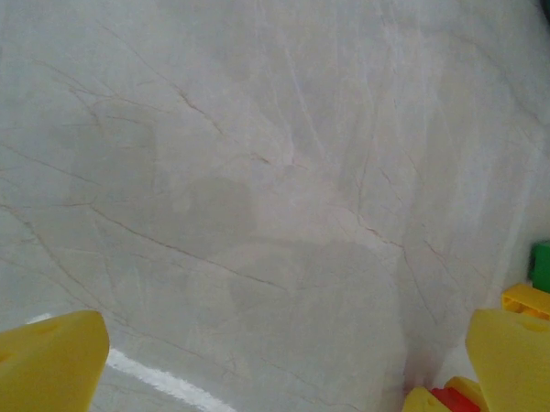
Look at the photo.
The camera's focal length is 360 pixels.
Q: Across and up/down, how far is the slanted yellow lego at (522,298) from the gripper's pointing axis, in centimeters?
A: 15.3 cm right, then 8.8 cm down
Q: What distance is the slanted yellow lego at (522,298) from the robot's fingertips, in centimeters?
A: approx. 20.7 cm
